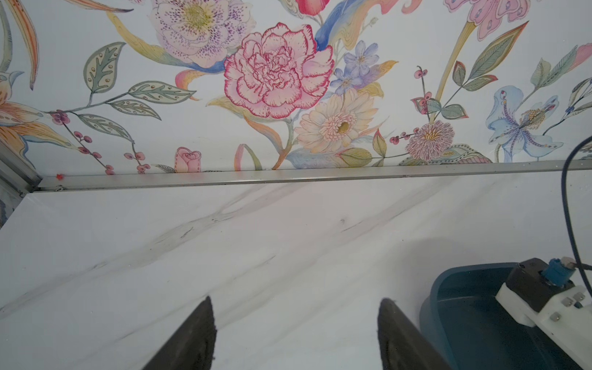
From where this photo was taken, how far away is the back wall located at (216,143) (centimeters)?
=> 42.2 centimeters.
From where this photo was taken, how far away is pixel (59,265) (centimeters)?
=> 33.5 centimeters.
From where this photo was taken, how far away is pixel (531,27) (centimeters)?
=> 32.9 centimeters.
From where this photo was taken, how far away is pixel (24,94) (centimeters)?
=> 33.3 centimeters.
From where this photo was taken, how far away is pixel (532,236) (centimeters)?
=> 38.4 centimeters.
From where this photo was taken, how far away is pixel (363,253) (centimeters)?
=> 35.9 centimeters.
